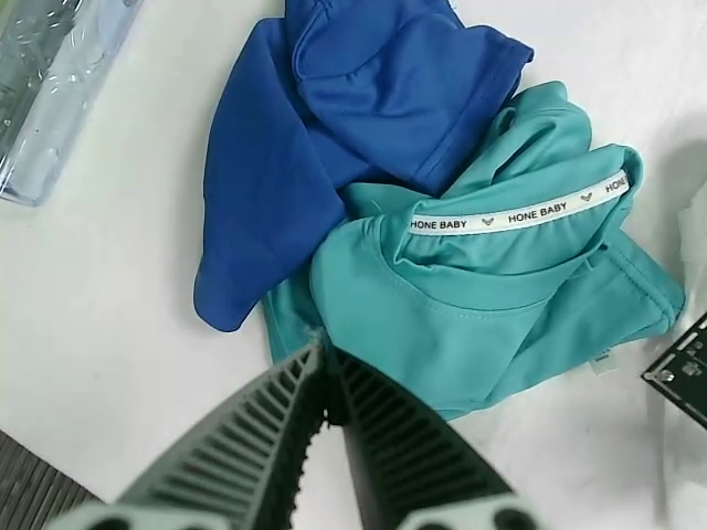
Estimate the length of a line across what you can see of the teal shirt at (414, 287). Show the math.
Real size ≈ 21.9 cm
Opposite edges: (273, 347), (632, 195)
Apparent size = √((632 − 273)² + (347 − 195)²) = 390 px
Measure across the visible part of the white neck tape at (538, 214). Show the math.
Real size ≈ 10.8 cm
Opposite edges: (413, 233), (629, 187)
Apparent size = √((629 − 413)² + (233 − 187)²) = 221 px
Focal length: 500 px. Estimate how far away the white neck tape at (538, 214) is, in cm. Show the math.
Distance = focal length × real size ÷ apparent size = 500 × 10.8 ÷ 221 = 24.4 cm
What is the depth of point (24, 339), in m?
0.36
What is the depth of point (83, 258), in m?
0.36
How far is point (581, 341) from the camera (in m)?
0.27
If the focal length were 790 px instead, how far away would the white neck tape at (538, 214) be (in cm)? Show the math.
Distance = focal length × real size ÷ apparent size = 790 × 10.8 ÷ 221 = 38.6 cm
